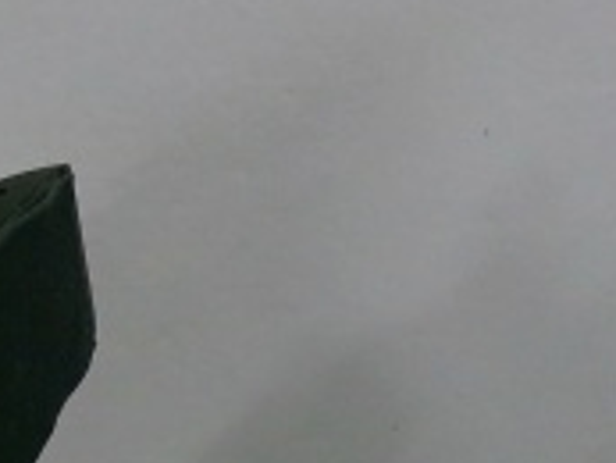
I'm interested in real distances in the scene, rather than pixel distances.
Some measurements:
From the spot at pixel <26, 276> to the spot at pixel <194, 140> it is 8.8 cm.
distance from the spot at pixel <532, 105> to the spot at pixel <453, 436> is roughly 7.5 cm
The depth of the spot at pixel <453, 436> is 13.8 cm.
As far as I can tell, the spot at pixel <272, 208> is 16.3 cm from the camera.
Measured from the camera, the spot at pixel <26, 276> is 8.9 cm away.
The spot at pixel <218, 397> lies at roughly 14.6 cm from the camera.
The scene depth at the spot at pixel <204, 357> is 14.9 cm.
